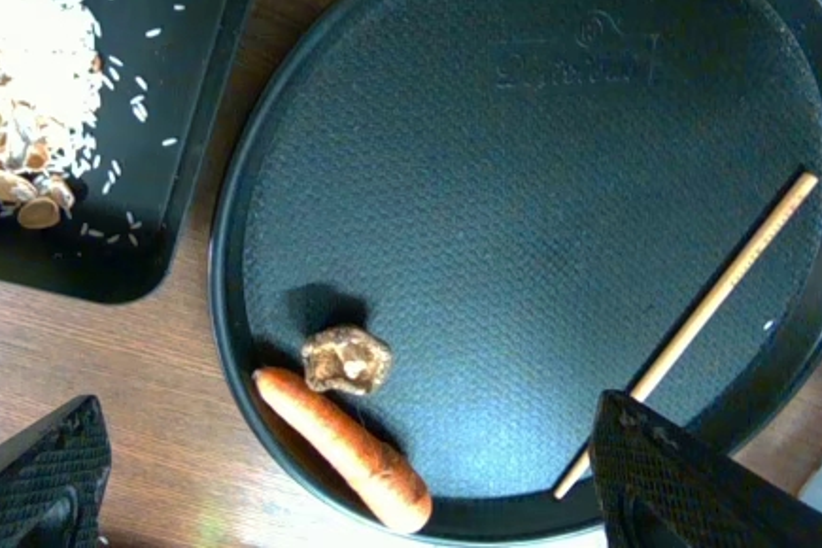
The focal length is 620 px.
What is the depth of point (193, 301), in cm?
31.0
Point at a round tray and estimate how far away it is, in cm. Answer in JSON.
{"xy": [556, 102], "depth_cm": 30.4}
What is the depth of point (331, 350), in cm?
31.5
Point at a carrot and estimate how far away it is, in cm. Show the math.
Pixel: (373, 465)
Edge pixels: (327, 460), (361, 427)
Apparent size = sqrt((361 - 327)^2 + (460 - 427)^2) = 47 px
Real size: about 2.5 cm
Depth = focal length * real size / apparent size = 620 * 2.5 / 47 = 33.0 cm
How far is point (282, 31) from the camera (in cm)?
27.6
